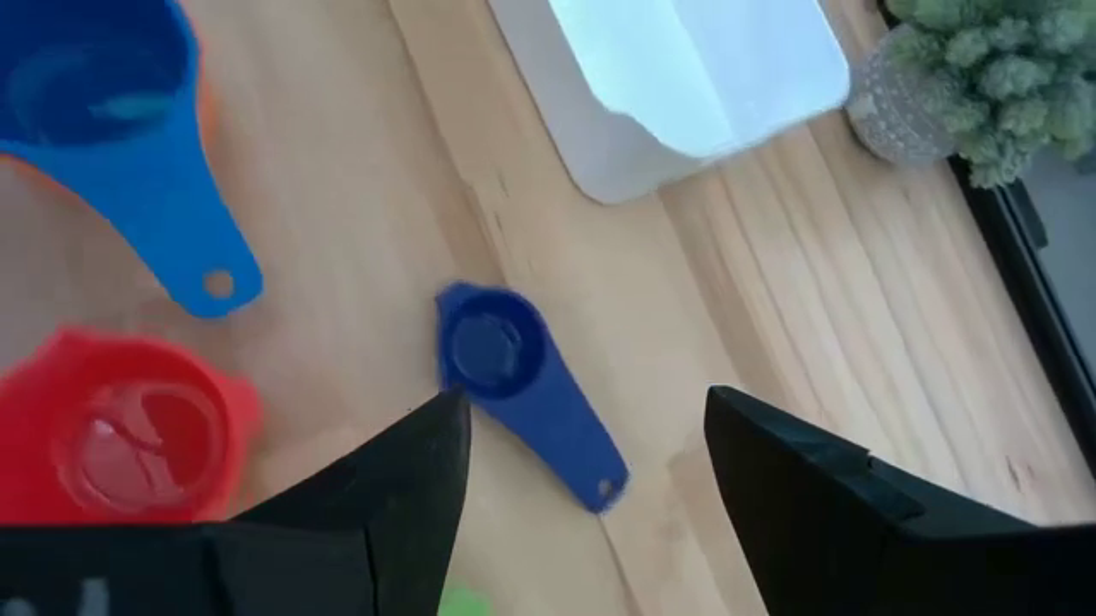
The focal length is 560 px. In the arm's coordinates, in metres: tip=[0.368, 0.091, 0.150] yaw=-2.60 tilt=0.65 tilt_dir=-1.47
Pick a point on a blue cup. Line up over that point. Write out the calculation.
Blue cup: at (96, 57)
Spot straight below the gripper: (454, 422)
Gap right in the image ≈ -0.165 m
Gap up in the image ≈ 0.153 m
Image right, in the arm's axes = (cos(yaw), sin(yaw)) = (cos(-2.60), sin(-2.60)) = (-0.857, -0.516)
Image up, in the arm's axes = (-sin(yaw), cos(yaw)) = (0.516, -0.857)
Move = gap right × image right + gap up × image up = -0.165 × (-0.857, -0.516) + 0.153 × (0.516, -0.857) = (0.220, -0.046) m
Target = tip + move = (0.368, 0.091) + (0.220, -0.046) = (0.588, 0.045) m
Length of the move = √(0.220² + (-0.046)²) = 0.225 m
Already lined up (within 0.02 m)? 0.225 ≥ 0.02, so no
